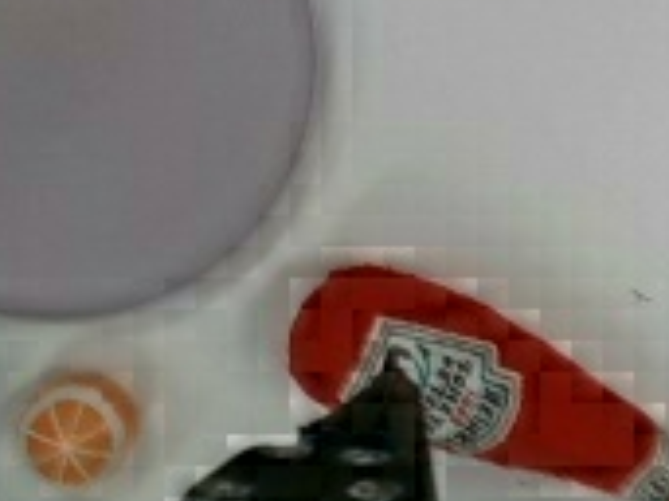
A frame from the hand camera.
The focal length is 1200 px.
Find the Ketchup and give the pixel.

(487,401)

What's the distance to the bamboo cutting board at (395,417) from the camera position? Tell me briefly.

I can't spot any bamboo cutting board.

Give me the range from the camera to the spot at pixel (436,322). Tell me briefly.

It's roughly 54.6 cm from the lens.

